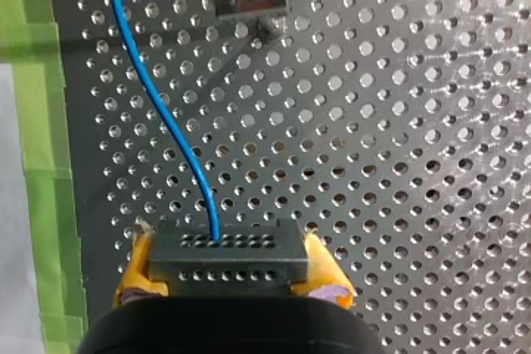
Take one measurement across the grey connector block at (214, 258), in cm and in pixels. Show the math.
True size ≈ 4.1 cm
Opposite edges: (149, 259), (305, 257)
Size in the image = √((305 − 149)² + (259 − 257)²) = 156 px
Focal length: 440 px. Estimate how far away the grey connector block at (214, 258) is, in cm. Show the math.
Distance from the camera = focal length × true size / size in the image = 440 × 4.1 / 156 = 11.6 cm
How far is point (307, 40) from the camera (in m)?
0.294
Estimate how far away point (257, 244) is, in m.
0.123
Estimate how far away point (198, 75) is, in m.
0.311
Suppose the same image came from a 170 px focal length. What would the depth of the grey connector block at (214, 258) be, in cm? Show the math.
Distance from the camera = focal length × true size / size in the image = 170 × 4.1 / 156 = 4.5 cm
